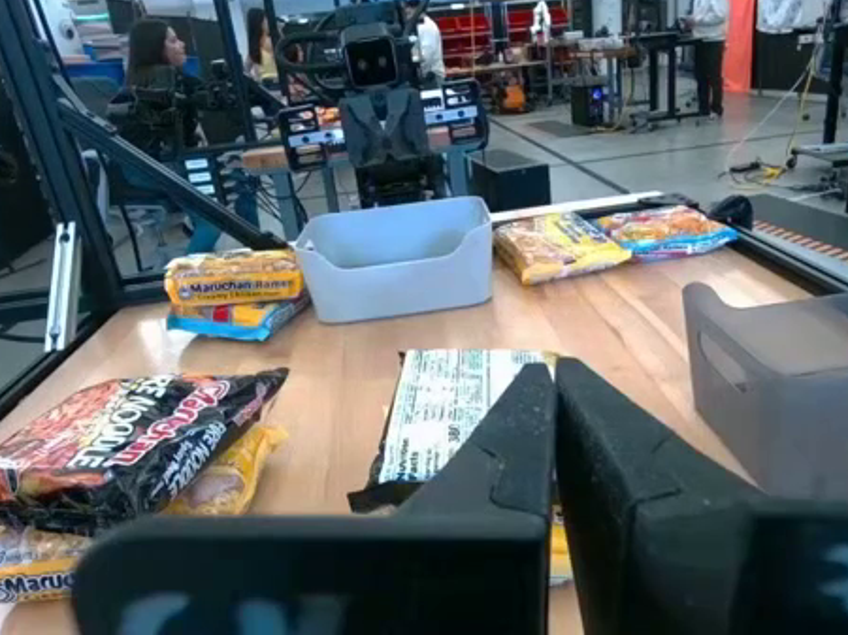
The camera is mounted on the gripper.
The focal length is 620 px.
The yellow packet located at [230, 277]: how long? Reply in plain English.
0.12m or so.
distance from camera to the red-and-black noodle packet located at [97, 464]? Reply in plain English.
Depth: 0.30m.
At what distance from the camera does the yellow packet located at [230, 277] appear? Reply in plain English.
Estimated at 0.59m.
